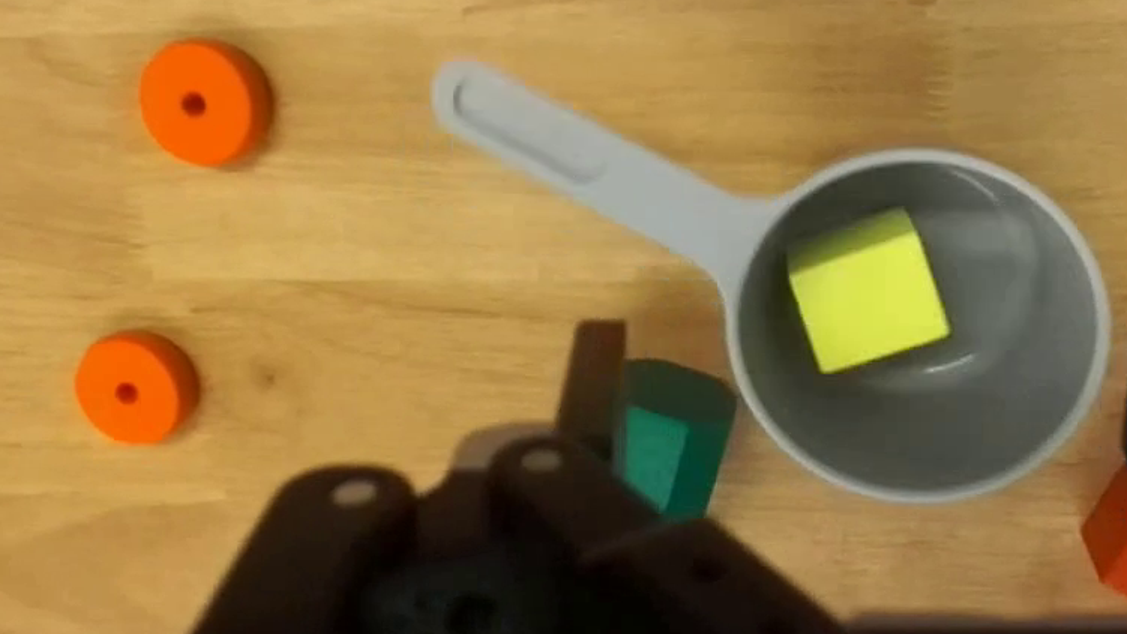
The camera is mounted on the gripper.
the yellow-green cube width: 3.5 cm
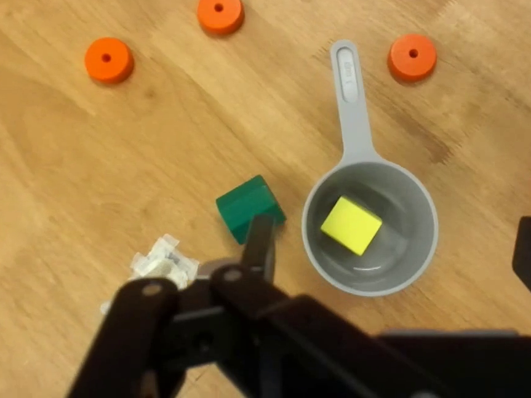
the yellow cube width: 3.4 cm
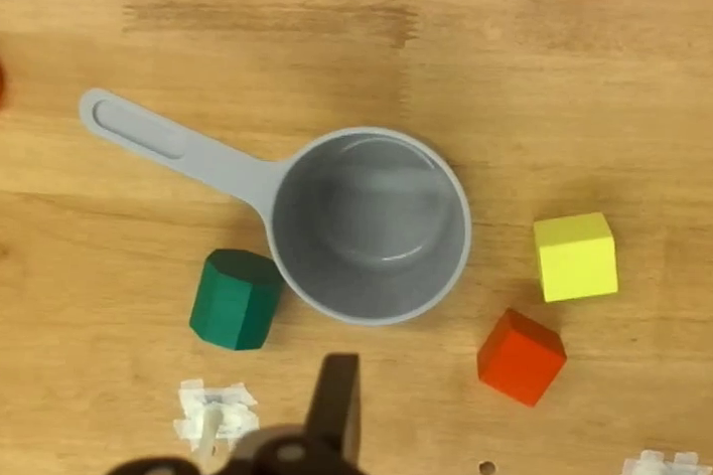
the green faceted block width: 3.8 cm
